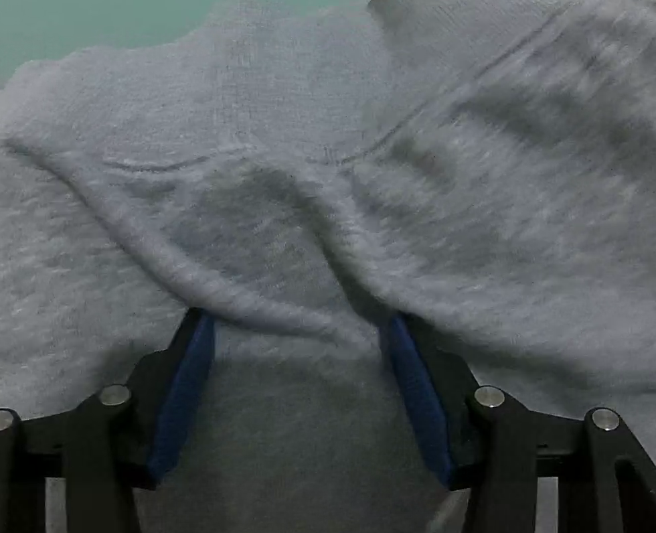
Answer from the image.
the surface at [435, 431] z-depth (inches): 3.3
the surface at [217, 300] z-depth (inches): 4.7
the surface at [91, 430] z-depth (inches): 2.7
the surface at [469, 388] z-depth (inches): 3.5
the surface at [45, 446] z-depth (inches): 2.6
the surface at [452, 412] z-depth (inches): 3.3
